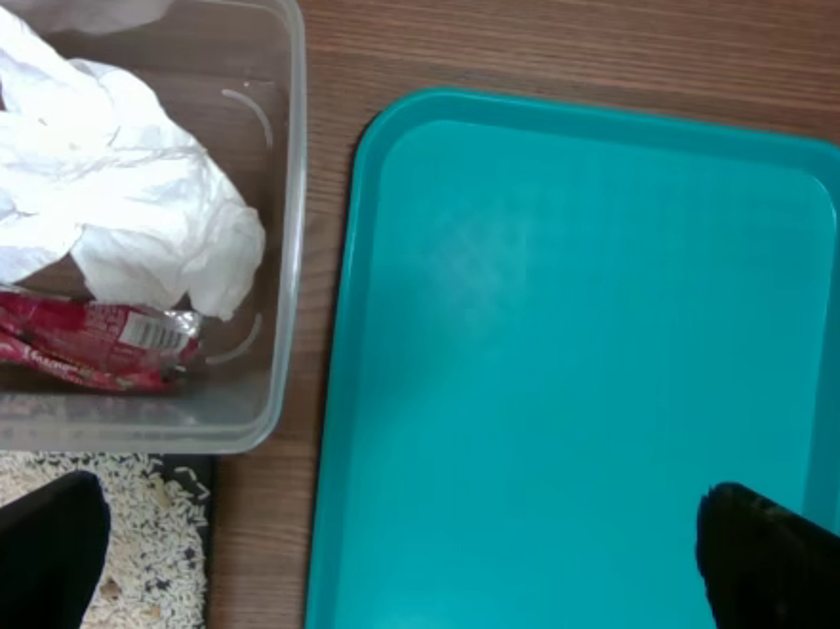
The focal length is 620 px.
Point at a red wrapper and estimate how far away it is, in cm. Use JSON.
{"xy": [105, 345], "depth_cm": 30.7}
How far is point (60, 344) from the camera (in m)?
0.30
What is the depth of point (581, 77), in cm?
35.0
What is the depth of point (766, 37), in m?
0.36
